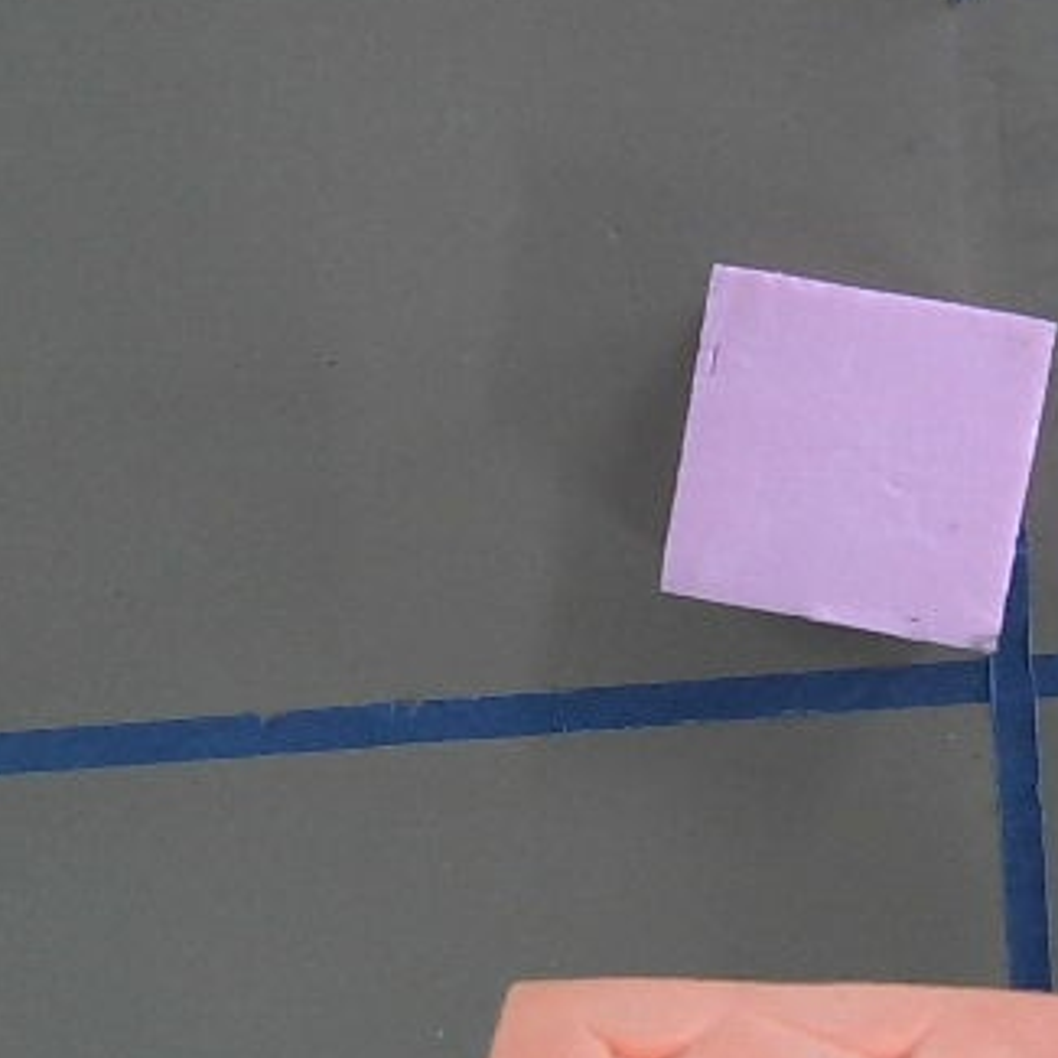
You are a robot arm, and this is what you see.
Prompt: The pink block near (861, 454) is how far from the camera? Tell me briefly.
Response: Around 0.269 m.

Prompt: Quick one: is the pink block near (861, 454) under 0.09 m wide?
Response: Yes

